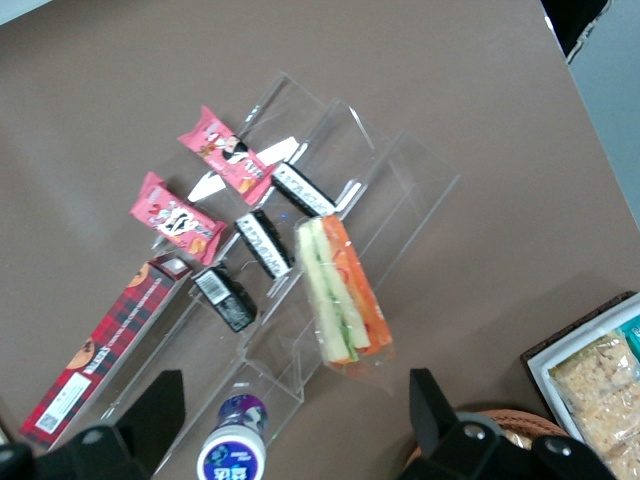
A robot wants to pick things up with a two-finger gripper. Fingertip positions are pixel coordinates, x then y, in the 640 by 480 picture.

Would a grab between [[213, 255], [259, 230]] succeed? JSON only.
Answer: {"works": false, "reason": "finger_hits_object"}

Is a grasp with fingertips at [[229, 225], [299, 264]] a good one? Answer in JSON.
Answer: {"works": false, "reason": "blocked"}

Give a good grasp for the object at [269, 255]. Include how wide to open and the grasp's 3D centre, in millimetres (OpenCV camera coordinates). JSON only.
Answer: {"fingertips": [[264, 283], [267, 202]], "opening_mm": 89, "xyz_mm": [-64, 3, 424]}

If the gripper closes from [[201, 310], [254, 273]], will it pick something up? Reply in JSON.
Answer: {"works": true}

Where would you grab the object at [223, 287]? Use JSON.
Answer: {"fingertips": [[200, 264], [254, 324]]}

